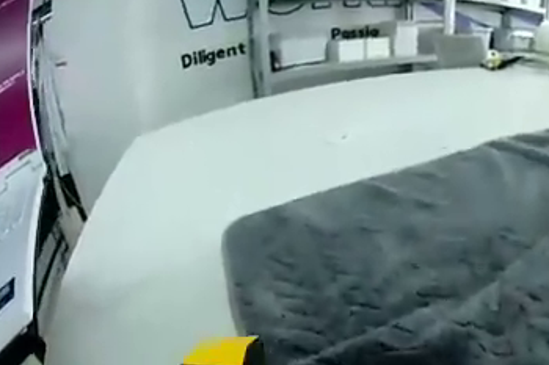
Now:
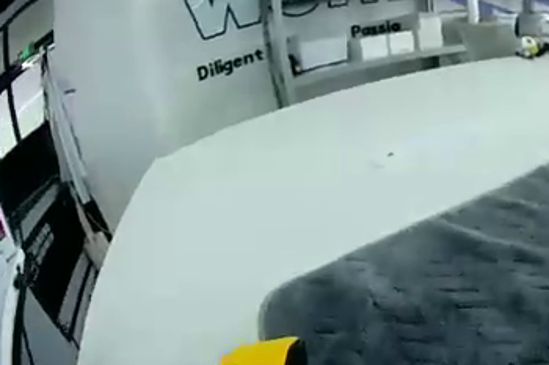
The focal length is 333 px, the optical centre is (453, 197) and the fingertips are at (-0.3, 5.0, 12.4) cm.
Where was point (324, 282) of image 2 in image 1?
[275, 213]
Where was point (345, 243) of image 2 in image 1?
[296, 192]
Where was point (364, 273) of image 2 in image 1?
[305, 208]
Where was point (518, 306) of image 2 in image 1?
[410, 233]
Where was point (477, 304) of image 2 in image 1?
[380, 230]
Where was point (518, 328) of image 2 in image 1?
[405, 246]
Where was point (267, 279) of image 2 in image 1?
[233, 212]
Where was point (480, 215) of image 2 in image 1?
[400, 179]
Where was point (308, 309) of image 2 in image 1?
[260, 227]
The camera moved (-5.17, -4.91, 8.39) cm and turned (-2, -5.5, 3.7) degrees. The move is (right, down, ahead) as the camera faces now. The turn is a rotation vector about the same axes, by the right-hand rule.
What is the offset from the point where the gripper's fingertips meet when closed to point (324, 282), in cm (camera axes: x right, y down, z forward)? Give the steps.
Match in image 1: (275, 213)
Lens distortion: significant, but it mostly cancels in the depth
With the camera's turn undone = (275, 213) rotated by (2, 5.5, -3.7) degrees = (315, 211)
Disparity in y = 211 - 282 = -71 px
Pixels from centre = 211 - 197 = 14 px
Depth = (focal length * move down - pixels from centre * move ahead) / disparity = (333 * (-4.91) - 14 * 8.39) / (-71) = (-1635.03 - 117.46) / (-71) = -1752.49 / (-71) = 24.7 cm
Right of the camera ~ -10.4 cm
Down from the camera ~ 6.9 cm
Offset = (right, down, depth) - fingertips = (-10.4, 6.9, 24.7) - (-0.3, 5.0, 12.4) = (-10.1, 1.9, 12.3) cm
Would the fingertips close on that exact spot? no
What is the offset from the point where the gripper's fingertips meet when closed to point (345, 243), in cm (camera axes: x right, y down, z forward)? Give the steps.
Match in image 1: (296, 192)
Lens distortion: significant, but it mostly cancels in the depth
With the camera's turn undone = (296, 192) rotated by (2, 5.5, -3.7) degrees = (333, 190)
Disparity in y = 190 - 243 = -53 px
Pixels from centre = 190 - 197 = -7 px
Depth = (focal length * move down - pixels from centre * move ahead) / disparity = (333 * (-4.91) - (-7) * 8.39) / (-53) = (-1635.03 - (-58.73)) / (-53) = -1576.3 / (-53) = 29.7 cm
Right of the camera ~ -10.0 cm
Down from the camera ~ 4.3 cm
Offset = (right, down, depth) - fingertips = (-10.0, 4.3, 29.7) - (-0.3, 5.0, 12.4) = (-9.7, -0.7, 17.3) cm
Would the fingertips close on that exact spot? no
